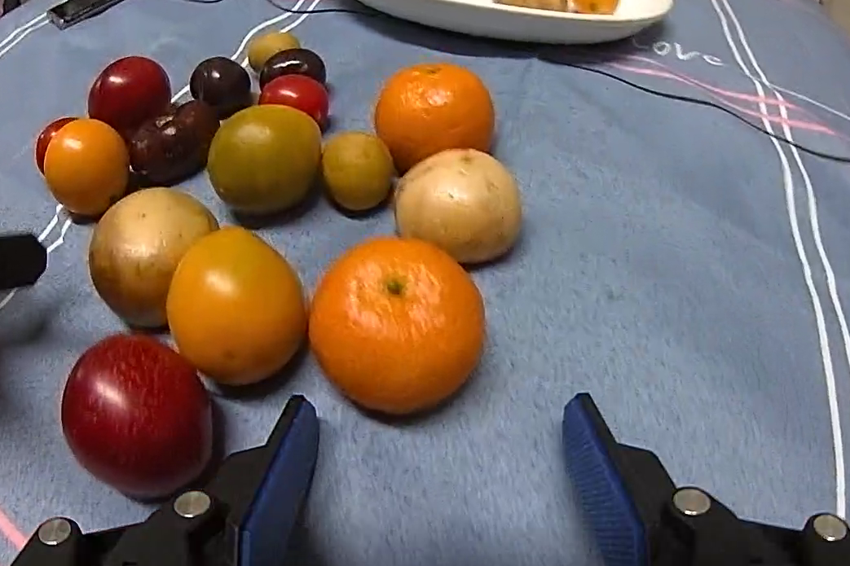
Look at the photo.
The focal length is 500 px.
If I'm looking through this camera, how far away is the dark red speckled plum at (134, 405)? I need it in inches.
3.6
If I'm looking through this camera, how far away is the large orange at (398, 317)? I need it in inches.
4.5
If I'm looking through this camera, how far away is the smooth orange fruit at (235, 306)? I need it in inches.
4.4
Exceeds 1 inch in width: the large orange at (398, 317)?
yes
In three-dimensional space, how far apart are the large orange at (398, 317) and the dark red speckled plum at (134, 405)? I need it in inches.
2.5
